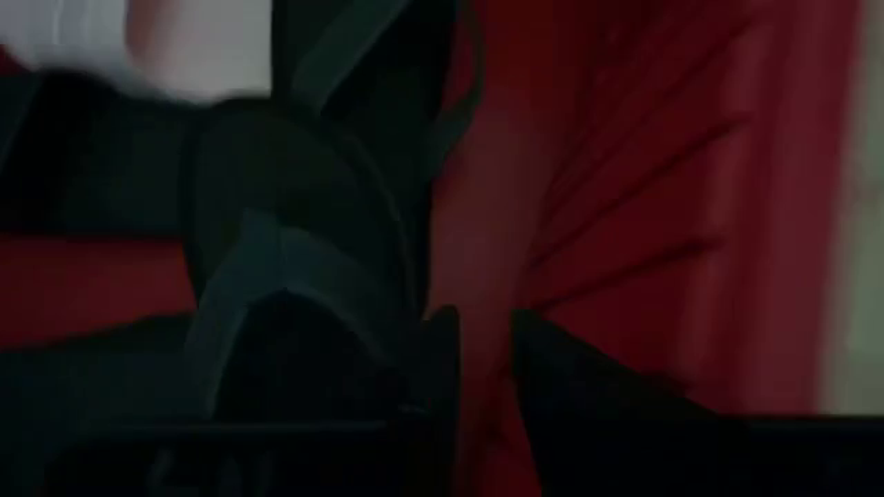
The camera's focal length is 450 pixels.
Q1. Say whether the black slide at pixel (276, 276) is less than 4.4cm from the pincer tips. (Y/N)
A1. N.

